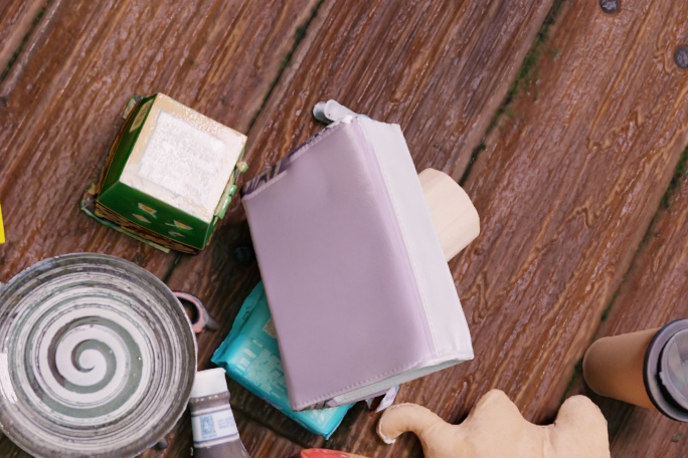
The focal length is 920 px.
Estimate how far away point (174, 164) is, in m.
0.708
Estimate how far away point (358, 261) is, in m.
0.683
